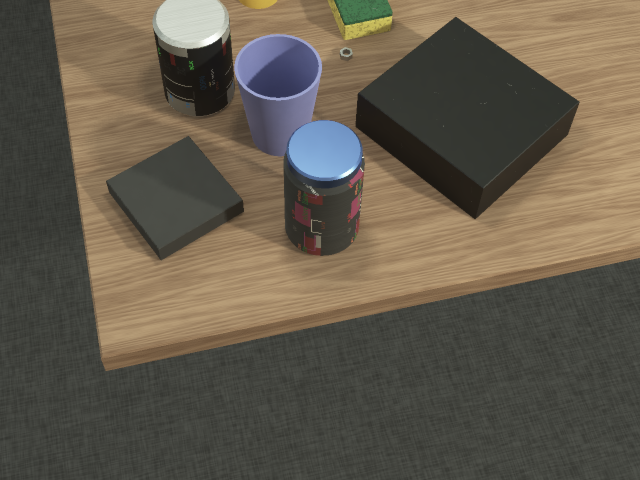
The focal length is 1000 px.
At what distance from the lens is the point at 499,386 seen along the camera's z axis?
1.776 metres

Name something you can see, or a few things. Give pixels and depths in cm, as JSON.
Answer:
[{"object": "cup", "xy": [277, 78], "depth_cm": 100.9}, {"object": "can", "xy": [195, 55], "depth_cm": 96.2}]

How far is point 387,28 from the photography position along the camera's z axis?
110.6 centimetres

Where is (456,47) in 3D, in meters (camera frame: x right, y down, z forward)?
(0.140, -0.197, 1.028)

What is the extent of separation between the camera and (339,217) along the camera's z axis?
2.952ft

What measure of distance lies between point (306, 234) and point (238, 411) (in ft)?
2.894

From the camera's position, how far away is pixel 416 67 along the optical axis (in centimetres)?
101.3

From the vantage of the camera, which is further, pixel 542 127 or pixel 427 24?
pixel 427 24

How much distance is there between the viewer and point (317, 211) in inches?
34.91

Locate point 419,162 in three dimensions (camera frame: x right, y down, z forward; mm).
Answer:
(98, -76, 991)

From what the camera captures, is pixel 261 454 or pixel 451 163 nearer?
pixel 451 163

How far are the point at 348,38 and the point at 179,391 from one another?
865 mm

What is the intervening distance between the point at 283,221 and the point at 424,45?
0.236 meters

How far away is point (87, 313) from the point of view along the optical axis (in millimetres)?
1839

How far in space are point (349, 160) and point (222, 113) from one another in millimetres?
234

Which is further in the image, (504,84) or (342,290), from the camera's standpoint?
(504,84)

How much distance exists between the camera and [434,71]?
1.011 m

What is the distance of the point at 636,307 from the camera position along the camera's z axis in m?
1.865
